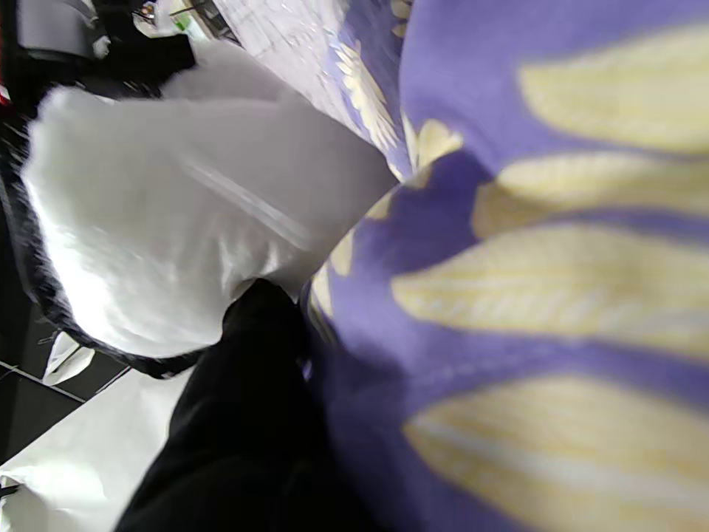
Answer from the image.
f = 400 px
What's the camera depth reading for the surface at (124, 436) in inches?
=> 34.7 inches.
Which one is less deep in the scene, the surface at (9, 82) or the surface at (92, 451)?
=> The surface at (9, 82).
I need to know: is the surface at (71, 433) over 80 inches from the camera?
=> No.
From the camera, how far is the surface at (13, 488) in inches?
=> 36.8 inches.
Range to the surface at (142, 423) in inches?
=> 34.5 inches.
Need depth of the surface at (55, 452) from the camera. Use inches.
=> 36.8 inches.
